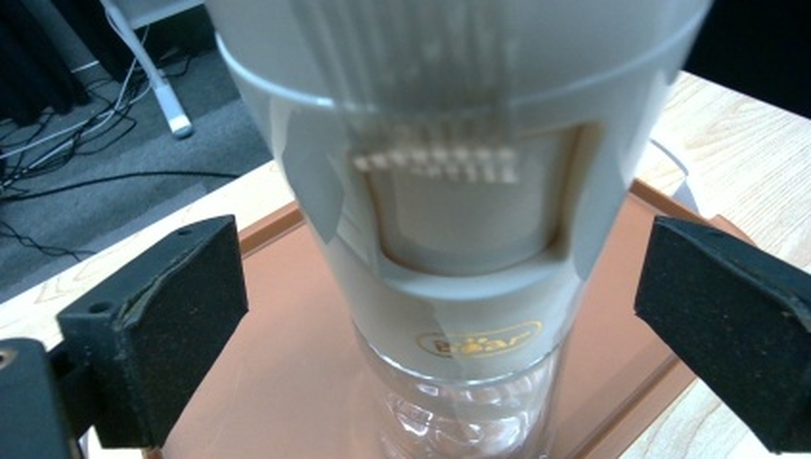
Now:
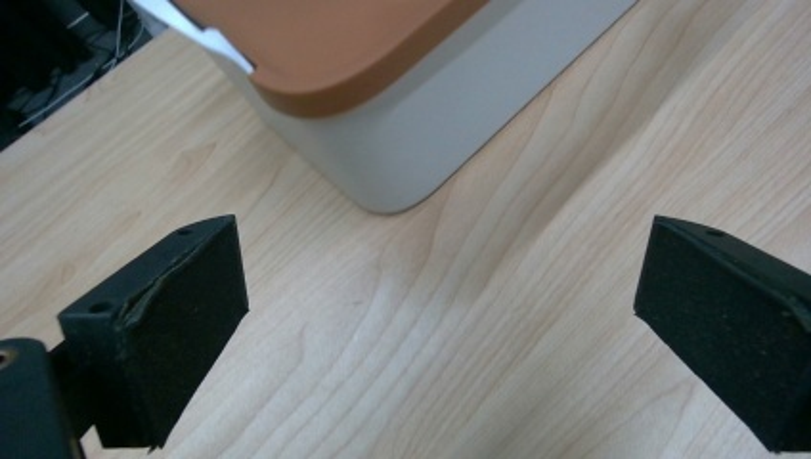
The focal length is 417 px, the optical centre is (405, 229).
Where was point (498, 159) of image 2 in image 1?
out of view
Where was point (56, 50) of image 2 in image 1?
[55, 91]
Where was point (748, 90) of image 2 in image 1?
out of view
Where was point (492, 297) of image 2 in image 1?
out of view
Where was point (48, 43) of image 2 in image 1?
[49, 83]
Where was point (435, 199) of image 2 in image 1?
out of view
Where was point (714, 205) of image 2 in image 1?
out of view
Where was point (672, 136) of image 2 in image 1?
out of view
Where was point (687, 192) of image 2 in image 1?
out of view
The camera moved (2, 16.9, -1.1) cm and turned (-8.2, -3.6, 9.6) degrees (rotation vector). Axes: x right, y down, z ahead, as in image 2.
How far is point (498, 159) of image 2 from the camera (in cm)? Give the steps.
Match in image 1: out of view, so can't triangulate
Depth by eye ≈ 22.2 cm
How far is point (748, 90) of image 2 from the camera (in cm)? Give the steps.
Match in image 1: out of view, so can't triangulate
Depth by eye ≈ 20.4 cm
